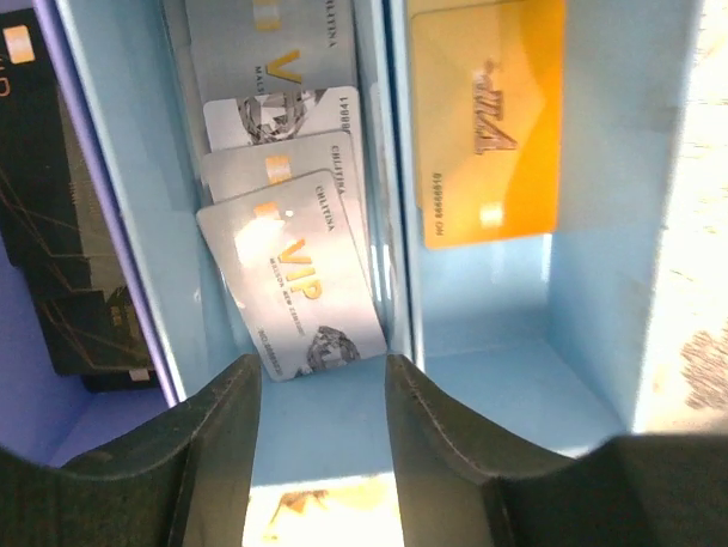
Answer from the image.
Side of the gripper the grey credit card @ column 271, row 44 is on (as seen in the image): left
For horizontal centring in the image, the white credit card @ column 239, row 170 has to move to the right.
Along the image's vertical axis, the white credit card @ column 239, row 170 is displaced from the grey credit card @ column 271, row 44 in this direction: down.
